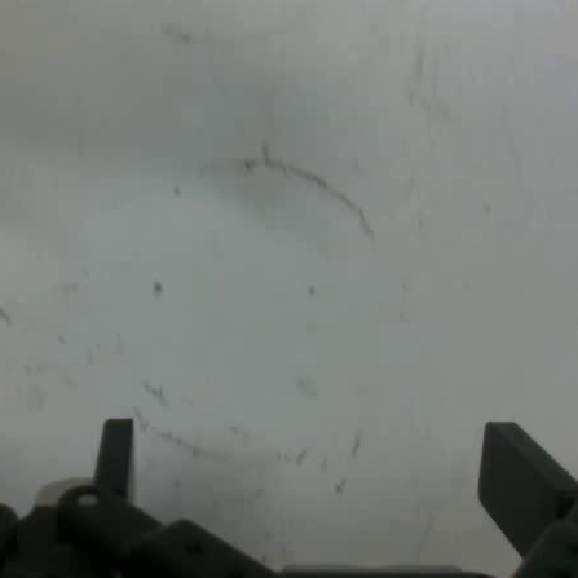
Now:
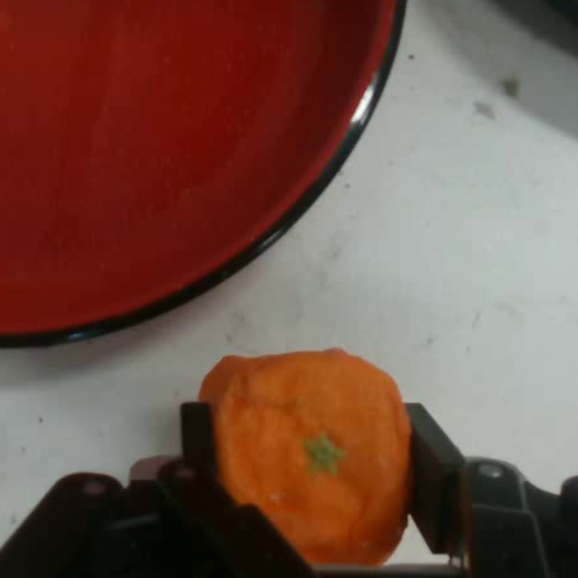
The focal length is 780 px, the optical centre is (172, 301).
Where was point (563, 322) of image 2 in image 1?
out of view
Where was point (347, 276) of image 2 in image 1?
out of view
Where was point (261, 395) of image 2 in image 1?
out of view
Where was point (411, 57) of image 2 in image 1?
out of view
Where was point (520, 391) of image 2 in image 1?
out of view
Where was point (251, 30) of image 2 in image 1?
out of view
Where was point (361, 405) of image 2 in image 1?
out of view
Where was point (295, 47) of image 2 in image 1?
out of view
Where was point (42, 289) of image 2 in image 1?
out of view
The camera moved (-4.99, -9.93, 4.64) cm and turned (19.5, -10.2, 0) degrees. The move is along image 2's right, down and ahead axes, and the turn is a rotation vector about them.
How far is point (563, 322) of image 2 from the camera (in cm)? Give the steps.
In image 1: out of view, so can't triangulate
Estimated depth ≈ 24.6 cm
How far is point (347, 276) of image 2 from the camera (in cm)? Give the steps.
In image 1: out of view, so can't triangulate
Estimated depth ≈ 25.5 cm
